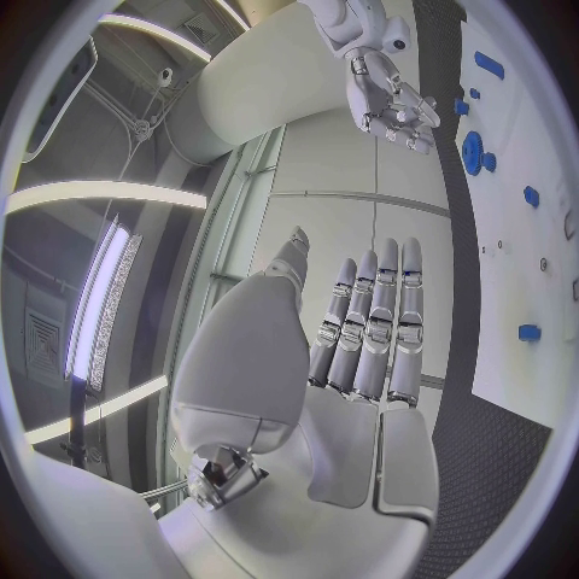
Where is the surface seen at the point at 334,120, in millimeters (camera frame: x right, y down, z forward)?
(385, -1257, 1155)

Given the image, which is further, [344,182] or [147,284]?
[147,284]

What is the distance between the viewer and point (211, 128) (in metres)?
1.297

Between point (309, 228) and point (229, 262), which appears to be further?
point (229, 262)

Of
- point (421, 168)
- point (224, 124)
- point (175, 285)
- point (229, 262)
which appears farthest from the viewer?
point (229, 262)

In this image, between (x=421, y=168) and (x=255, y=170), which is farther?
(x=255, y=170)

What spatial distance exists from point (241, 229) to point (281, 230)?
98.7cm

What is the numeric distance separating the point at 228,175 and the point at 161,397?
2.408 m

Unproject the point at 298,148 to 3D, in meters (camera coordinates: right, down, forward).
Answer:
(0.055, -1.043, 1.276)

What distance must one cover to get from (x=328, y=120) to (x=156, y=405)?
3076mm

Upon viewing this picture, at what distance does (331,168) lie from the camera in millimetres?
1097

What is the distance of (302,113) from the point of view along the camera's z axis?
120.8 cm

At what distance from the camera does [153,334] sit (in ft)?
4.771

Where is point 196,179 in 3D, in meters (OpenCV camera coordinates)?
(-1.347, -1.266, 1.855)

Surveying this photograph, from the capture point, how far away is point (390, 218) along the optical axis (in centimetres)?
85.7

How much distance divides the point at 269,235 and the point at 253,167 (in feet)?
4.904

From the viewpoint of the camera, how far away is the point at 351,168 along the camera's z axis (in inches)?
40.16

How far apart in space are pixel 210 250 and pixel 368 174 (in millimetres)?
1818

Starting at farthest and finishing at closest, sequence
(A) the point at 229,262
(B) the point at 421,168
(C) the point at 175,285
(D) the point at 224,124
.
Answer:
(A) the point at 229,262, (C) the point at 175,285, (D) the point at 224,124, (B) the point at 421,168

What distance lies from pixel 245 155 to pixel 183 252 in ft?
4.720

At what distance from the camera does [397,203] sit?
847 mm

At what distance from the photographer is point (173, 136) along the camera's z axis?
1.244m

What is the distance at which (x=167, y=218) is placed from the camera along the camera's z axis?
160.5cm
